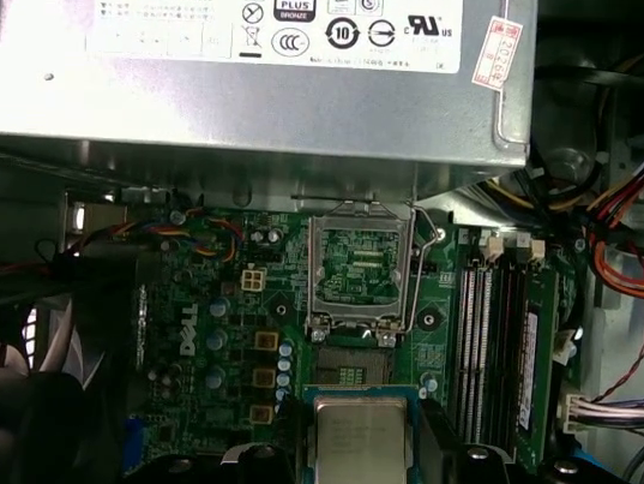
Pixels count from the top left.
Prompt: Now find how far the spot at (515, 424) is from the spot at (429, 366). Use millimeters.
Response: 49

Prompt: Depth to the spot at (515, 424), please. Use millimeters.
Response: 232

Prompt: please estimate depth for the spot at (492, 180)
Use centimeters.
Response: 23.5

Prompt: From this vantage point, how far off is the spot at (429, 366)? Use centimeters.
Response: 24.4

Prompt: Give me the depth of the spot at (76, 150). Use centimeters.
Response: 12.1

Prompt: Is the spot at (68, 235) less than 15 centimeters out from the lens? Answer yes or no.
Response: no

